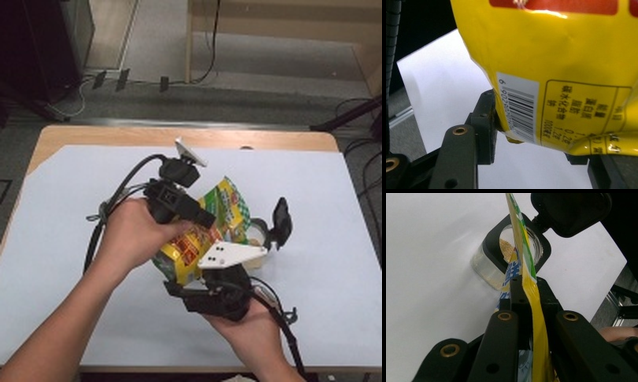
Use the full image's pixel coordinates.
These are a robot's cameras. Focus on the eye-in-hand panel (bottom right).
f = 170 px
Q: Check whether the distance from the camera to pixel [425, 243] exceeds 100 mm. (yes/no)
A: yes
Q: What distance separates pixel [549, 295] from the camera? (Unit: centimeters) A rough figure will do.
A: 9 cm
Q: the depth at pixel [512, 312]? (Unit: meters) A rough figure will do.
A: 0.08 m
